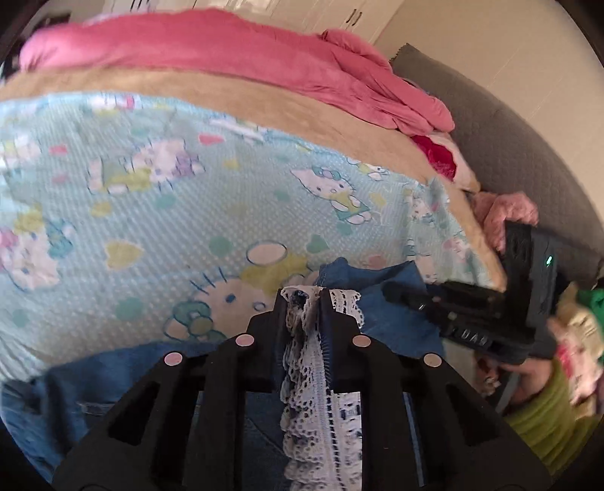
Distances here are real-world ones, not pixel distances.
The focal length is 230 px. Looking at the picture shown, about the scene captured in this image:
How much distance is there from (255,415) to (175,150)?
0.266 metres

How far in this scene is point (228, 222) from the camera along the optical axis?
0.204m

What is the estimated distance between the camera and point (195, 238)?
7.10 inches

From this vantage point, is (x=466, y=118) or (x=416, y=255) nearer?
(x=416, y=255)

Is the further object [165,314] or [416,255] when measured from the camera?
[416,255]

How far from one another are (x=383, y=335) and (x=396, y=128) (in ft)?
3.303

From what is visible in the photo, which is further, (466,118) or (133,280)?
(466,118)

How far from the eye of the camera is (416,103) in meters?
0.816

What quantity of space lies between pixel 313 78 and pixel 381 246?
581 mm

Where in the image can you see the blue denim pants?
(112, 376)

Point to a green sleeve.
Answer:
(544, 411)

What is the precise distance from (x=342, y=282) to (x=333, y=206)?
0.139 m

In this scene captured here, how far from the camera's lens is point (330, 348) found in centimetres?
7.5

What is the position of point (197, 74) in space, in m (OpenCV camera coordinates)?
(-0.242, -0.385, 0.396)

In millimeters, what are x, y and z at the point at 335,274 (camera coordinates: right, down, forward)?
(27, 27, 186)

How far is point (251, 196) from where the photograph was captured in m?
0.238

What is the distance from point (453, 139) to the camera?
1073mm

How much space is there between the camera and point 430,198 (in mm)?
491

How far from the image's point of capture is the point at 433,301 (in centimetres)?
15.8
